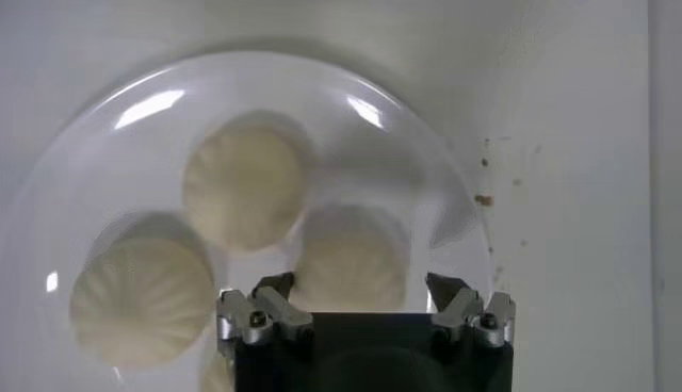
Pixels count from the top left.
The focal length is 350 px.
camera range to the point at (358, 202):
24.8cm
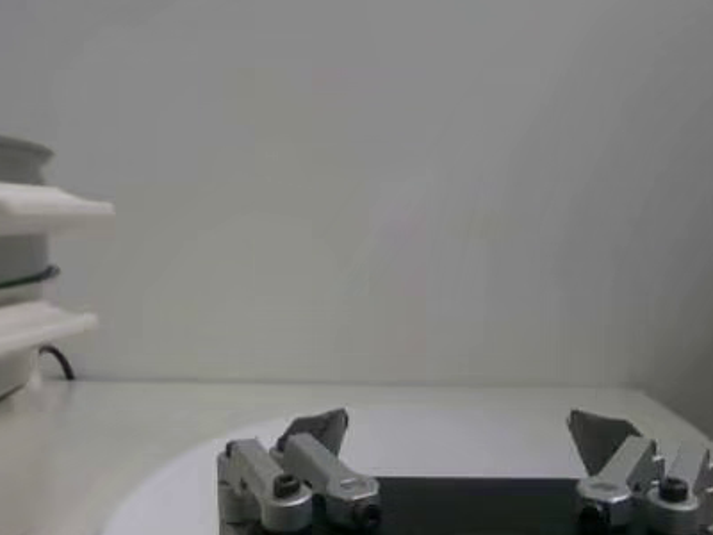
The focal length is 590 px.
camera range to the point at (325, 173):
62.7cm
